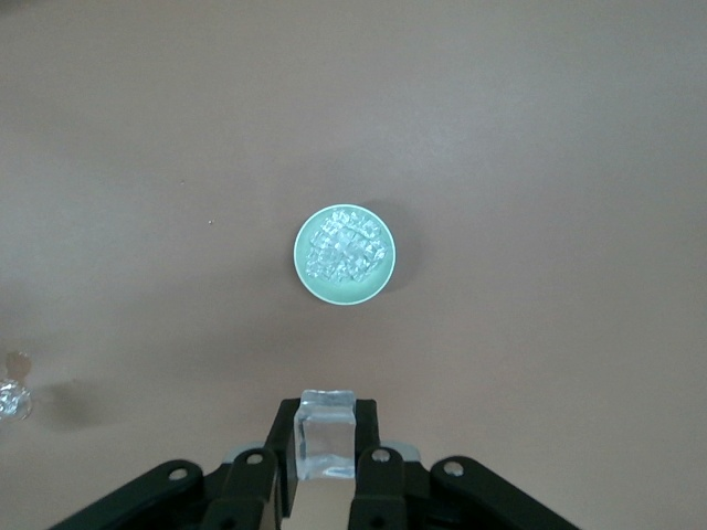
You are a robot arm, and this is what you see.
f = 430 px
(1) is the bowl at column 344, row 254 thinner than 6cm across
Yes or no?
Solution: no
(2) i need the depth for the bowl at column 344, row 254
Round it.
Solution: About 58cm from the camera.
